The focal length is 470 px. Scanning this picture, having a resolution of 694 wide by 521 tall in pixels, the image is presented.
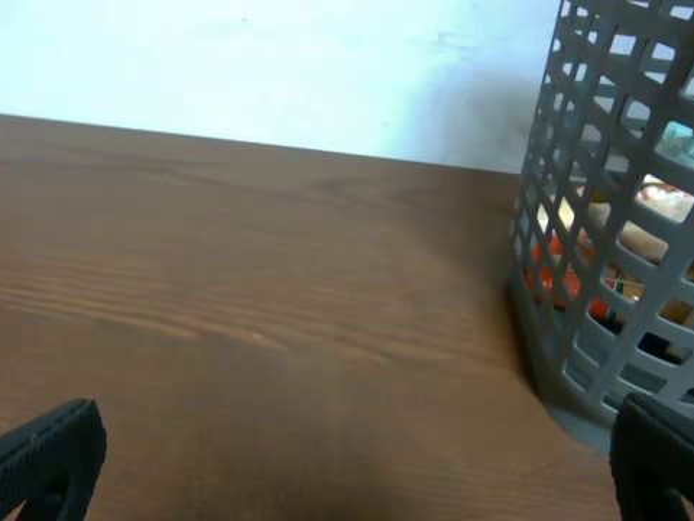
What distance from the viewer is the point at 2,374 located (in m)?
0.278

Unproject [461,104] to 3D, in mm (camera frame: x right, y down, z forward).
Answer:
(138, -188, 573)

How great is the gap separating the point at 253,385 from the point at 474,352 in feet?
0.526

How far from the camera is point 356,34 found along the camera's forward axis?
53.1 cm

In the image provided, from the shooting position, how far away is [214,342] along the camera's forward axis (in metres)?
0.322

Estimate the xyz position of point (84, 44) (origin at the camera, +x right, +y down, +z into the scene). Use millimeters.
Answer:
(-315, -259, 544)

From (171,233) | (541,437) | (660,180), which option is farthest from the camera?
(171,233)

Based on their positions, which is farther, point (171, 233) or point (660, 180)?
point (171, 233)

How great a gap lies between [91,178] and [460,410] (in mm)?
429

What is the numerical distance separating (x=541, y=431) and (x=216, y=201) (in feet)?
1.156

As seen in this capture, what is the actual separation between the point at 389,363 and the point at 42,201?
1.204ft

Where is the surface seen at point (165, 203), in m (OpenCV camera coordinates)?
(-0.182, -0.057, 0.463)

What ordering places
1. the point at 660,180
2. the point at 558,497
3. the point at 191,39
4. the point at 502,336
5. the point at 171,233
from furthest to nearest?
1. the point at 191,39
2. the point at 171,233
3. the point at 502,336
4. the point at 558,497
5. the point at 660,180

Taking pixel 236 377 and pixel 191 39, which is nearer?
pixel 236 377

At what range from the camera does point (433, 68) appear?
1.806 ft

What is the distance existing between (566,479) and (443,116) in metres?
0.433

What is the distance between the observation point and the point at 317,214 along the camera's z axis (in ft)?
1.566

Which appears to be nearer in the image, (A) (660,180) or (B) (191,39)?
(A) (660,180)

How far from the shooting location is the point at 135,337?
0.315 meters

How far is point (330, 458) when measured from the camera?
26.2cm

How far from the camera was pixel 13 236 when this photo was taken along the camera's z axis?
0.390 metres

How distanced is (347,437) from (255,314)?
0.391 feet

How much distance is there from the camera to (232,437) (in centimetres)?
26.5
